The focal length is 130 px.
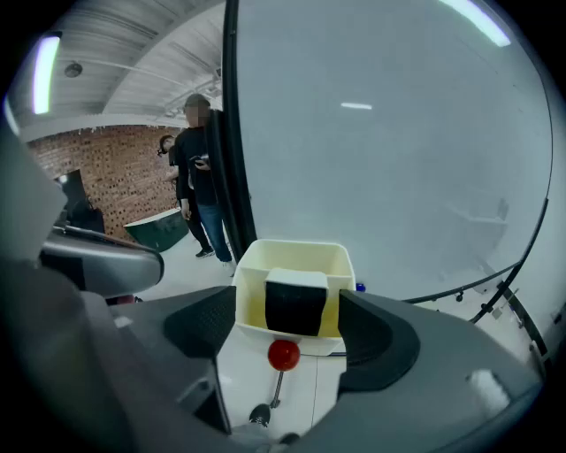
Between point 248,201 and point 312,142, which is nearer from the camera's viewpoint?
point 312,142

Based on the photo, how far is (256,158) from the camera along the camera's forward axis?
0.133 meters

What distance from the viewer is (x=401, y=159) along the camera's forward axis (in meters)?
0.103

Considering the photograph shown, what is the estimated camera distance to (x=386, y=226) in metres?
0.138

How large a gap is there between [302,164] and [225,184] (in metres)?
0.089

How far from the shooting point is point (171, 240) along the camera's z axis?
1.896 meters

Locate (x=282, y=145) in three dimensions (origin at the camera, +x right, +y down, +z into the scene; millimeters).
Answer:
(-1, -79, 123)

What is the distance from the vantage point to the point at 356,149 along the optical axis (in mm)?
111

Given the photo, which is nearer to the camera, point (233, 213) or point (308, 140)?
point (308, 140)

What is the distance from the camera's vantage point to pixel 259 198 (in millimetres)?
154

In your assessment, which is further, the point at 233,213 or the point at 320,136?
the point at 233,213

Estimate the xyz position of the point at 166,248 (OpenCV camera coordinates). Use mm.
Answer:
(-1970, 405, 1806)

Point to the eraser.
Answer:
[296, 304]

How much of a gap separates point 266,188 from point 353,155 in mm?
97

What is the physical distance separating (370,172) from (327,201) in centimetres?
5.4

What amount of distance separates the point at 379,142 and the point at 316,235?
0.124 metres

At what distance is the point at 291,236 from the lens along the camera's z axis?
0.169 m

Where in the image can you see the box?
(249, 297)

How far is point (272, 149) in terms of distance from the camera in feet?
0.416
